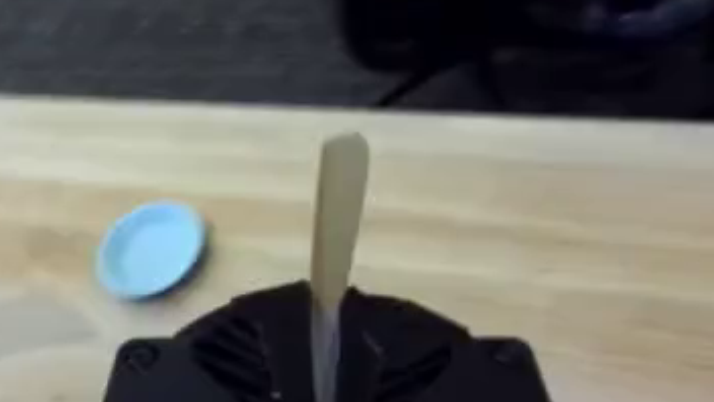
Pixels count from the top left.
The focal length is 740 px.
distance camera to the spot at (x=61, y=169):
60 cm
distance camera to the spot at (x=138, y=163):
59 cm
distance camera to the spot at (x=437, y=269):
47 cm
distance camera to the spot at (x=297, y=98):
189 cm
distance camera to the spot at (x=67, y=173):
60 cm
